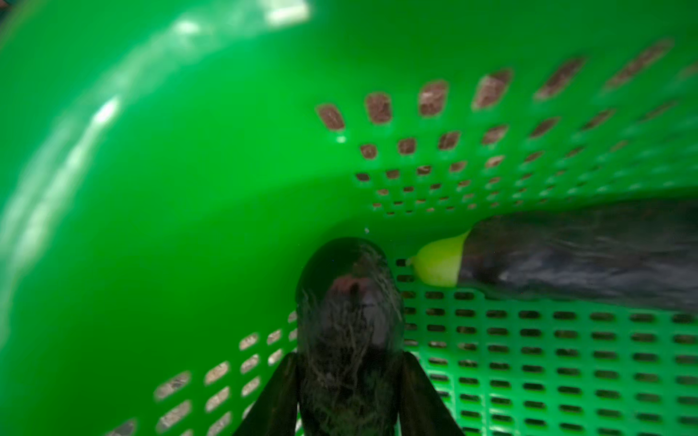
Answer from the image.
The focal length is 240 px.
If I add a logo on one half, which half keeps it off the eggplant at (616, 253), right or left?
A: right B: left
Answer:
B
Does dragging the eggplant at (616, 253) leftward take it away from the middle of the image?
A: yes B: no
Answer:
B
